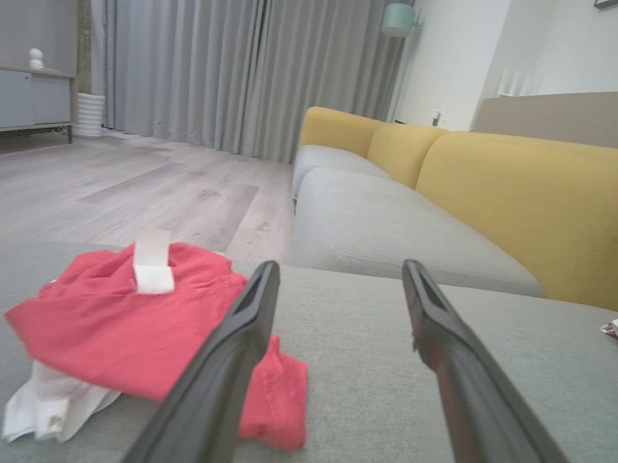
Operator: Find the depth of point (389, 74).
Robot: Roughly 335.9 cm.
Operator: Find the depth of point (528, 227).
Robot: Roughly 82.1 cm.
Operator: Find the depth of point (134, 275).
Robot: Roughly 25.2 cm.
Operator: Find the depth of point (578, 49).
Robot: Roughly 140.3 cm.
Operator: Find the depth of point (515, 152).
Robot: Roughly 96.7 cm.
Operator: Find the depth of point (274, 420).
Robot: Roughly 17.2 cm.
